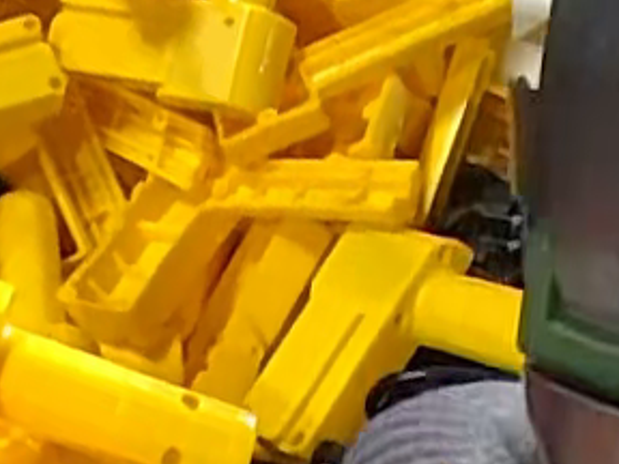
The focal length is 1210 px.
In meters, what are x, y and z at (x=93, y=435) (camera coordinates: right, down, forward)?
(-0.073, 0.069, 0.406)

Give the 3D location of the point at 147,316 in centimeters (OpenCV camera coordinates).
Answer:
(-7.0, 3.6, 51.5)

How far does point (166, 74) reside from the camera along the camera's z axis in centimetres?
54.5

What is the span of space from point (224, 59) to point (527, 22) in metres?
0.196

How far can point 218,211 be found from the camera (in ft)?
1.757

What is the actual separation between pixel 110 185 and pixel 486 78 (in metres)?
0.198

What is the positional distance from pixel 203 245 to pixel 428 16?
145 mm

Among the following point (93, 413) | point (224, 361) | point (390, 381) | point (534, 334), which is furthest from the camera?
point (224, 361)

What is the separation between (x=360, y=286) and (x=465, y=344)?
0.050 metres

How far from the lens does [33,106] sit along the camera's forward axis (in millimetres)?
522

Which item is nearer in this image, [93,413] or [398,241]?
[93,413]

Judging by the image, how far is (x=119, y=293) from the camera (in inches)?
21.41

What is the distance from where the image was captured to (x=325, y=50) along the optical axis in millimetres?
551

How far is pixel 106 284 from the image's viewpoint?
0.535 meters

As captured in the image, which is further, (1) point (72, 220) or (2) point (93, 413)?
(1) point (72, 220)

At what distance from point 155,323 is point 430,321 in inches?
4.74

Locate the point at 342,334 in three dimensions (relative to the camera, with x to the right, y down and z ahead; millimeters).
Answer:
(13, 41, 490)

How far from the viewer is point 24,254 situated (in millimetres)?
536

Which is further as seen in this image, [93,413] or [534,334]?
[93,413]

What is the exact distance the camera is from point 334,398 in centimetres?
47.2

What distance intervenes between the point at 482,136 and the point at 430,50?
0.450ft

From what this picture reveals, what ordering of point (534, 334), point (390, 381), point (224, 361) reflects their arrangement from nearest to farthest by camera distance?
point (534, 334), point (390, 381), point (224, 361)

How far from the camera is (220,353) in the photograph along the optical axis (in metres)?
0.530
